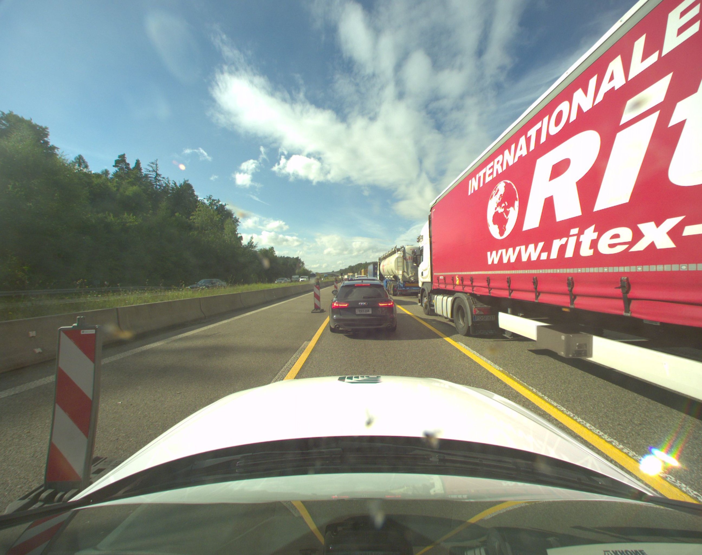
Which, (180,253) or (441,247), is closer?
(441,247)

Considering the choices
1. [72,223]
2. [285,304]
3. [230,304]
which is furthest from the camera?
[72,223]

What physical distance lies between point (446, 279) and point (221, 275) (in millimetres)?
55044

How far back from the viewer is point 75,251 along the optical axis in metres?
24.6

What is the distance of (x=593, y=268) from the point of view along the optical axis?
2.89 meters

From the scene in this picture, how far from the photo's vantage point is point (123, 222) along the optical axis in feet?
116

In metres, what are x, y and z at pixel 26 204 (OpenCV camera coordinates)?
(-27.37, -5.87, 21.83)

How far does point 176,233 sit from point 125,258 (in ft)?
28.9

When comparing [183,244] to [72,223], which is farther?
[183,244]

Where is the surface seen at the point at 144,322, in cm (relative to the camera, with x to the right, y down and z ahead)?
(-608, 133, 755)

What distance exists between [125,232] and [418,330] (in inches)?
1682

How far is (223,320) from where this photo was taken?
9558 millimetres

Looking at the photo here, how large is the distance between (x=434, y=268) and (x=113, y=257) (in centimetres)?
3934

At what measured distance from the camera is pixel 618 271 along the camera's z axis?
2661 millimetres

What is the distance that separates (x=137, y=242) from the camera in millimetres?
34738

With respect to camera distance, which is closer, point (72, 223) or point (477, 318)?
point (477, 318)

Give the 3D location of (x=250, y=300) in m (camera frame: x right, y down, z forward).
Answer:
(-6.03, 1.37, 15.09)

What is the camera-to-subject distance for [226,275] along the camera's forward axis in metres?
54.9

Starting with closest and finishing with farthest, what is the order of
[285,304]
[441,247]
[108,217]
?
1. [441,247]
2. [285,304]
3. [108,217]

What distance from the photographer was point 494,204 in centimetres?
494

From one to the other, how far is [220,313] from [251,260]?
215 ft

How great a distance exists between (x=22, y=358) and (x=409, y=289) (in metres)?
17.2

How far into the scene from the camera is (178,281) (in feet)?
135
